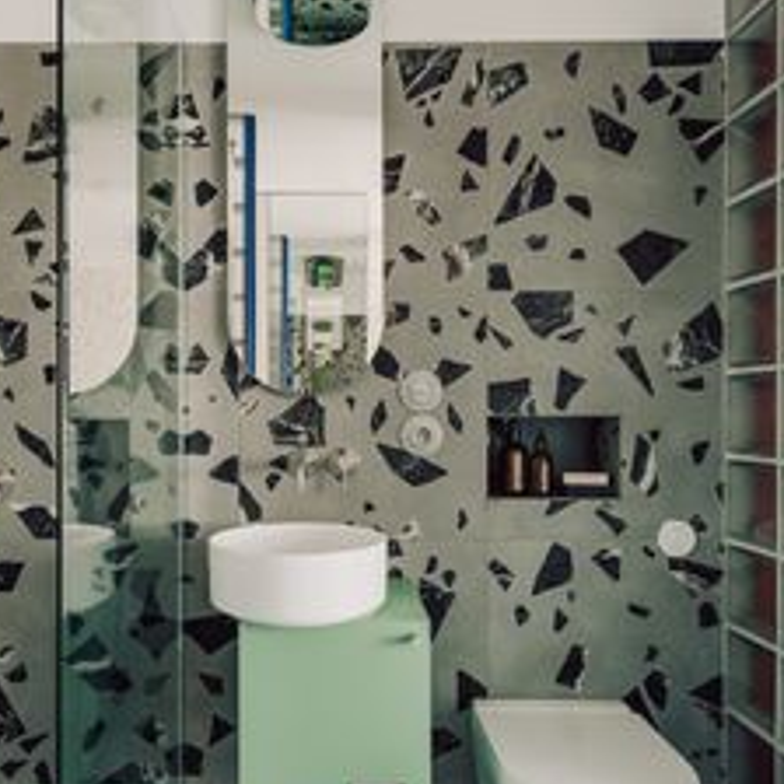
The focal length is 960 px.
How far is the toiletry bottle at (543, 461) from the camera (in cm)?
252.9
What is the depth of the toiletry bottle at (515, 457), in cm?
252.5
